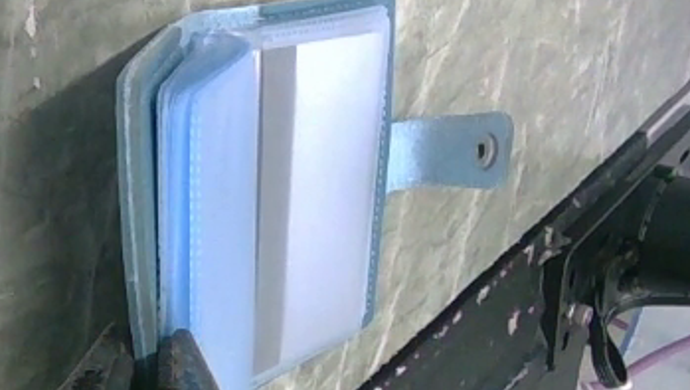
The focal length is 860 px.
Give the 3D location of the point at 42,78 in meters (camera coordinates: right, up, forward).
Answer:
(-0.058, 0.023, 0.159)

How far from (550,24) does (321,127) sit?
0.17 metres

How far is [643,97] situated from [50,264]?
1.208 ft

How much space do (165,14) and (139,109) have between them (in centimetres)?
6.7

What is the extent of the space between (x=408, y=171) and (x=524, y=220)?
5.18 inches

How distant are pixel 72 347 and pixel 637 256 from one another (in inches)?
13.45

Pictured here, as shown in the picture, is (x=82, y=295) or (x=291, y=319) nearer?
(x=82, y=295)

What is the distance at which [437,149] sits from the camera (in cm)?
26.0

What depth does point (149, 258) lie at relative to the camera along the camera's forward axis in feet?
0.41

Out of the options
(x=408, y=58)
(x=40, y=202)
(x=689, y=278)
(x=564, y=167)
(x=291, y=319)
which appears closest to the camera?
(x=40, y=202)

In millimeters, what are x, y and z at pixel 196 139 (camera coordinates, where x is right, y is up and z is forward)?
(-23, 8, 129)

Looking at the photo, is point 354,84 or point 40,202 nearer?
point 40,202

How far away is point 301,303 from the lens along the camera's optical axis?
21.7cm

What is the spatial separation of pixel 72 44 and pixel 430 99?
14.6 cm

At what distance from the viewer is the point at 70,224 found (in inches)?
6.77

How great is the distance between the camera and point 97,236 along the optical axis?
17.9 centimetres

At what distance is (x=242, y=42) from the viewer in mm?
178

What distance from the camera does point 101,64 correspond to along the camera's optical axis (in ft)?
0.56

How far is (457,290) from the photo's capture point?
0.34 metres

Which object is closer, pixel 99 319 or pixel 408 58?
pixel 99 319

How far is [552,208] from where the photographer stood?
406 mm

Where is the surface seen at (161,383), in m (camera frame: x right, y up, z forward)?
(-0.025, -0.025, 0.112)

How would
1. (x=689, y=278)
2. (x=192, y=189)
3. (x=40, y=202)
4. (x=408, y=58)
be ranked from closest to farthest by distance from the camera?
(x=192, y=189) < (x=40, y=202) < (x=408, y=58) < (x=689, y=278)
